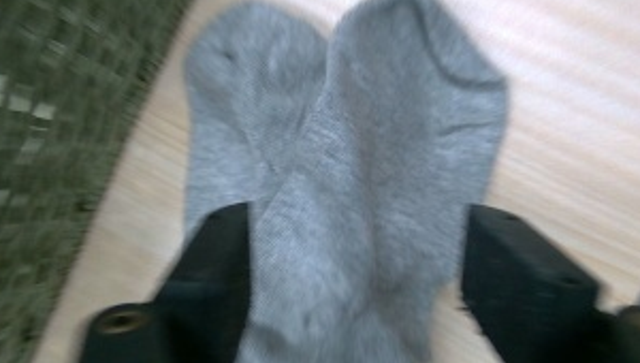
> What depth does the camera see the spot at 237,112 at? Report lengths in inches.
6.6
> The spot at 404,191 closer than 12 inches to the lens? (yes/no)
Yes
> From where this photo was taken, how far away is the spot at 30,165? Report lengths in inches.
5.2
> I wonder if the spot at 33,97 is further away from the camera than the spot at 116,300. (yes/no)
No
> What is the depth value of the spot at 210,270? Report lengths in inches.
2.9
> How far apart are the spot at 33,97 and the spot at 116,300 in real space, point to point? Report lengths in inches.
3.5
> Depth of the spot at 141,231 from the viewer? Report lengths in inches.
7.0
